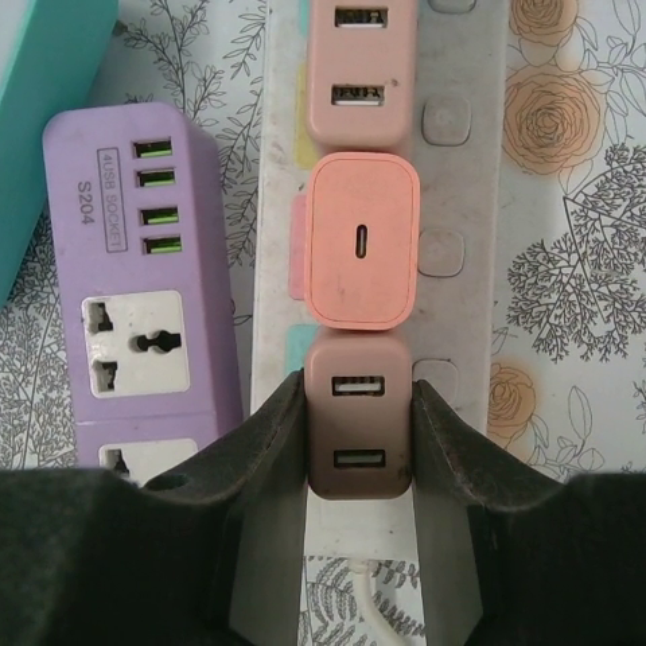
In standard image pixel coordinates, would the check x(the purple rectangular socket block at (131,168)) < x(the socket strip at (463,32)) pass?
yes
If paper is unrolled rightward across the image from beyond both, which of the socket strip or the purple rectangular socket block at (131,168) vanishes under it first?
the purple rectangular socket block
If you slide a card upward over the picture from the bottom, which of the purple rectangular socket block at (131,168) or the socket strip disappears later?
the socket strip
